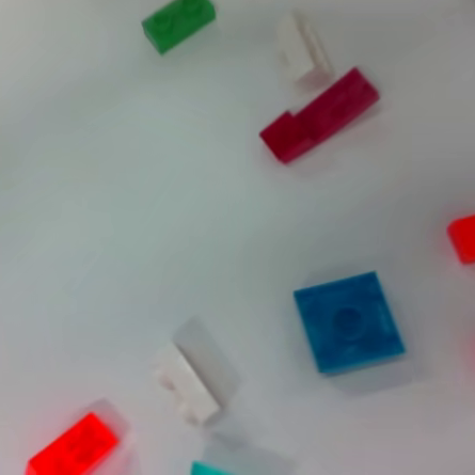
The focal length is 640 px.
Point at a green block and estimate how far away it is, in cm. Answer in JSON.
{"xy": [187, 13], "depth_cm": 30.5}
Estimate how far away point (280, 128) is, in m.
0.274
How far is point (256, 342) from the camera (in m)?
0.255
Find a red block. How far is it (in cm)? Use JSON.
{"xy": [464, 230], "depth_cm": 24.7}
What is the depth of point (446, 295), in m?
0.248
